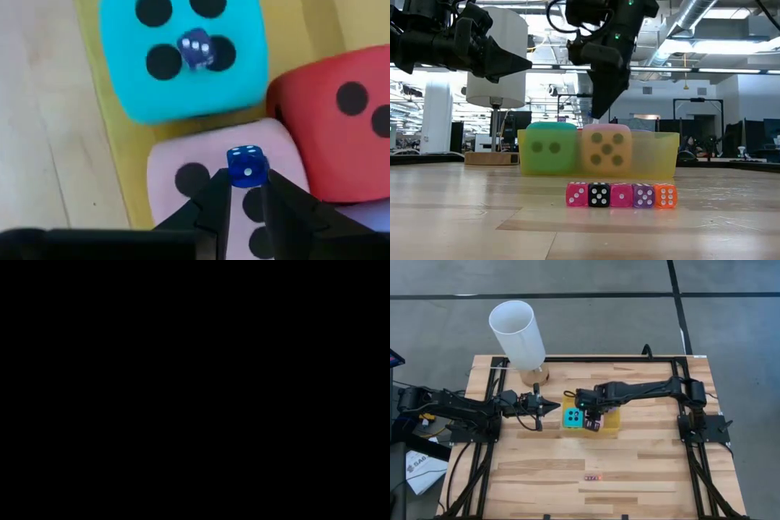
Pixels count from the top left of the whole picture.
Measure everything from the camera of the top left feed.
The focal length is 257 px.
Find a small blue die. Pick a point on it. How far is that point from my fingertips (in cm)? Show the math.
Where the fingertips would meet: pixel (249, 179), depth ≈ 10.9 cm
Small blue die: pixel (245, 165), depth ≈ 9.9 cm
Ahead = object depth - fingertip depth = 9.9 - 10.9 = -1.0 cm
Right of the fingertips ≈ -0.2 cm
Down from the fingertips ≈ -0.7 cm
Total distance = √(ahead² + right² + down²) = √((-1.0)² + (-0.2)² + (-0.7)²) = 1.2 cm
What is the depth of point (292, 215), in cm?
7.0
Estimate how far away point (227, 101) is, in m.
0.124
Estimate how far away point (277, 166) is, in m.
0.127
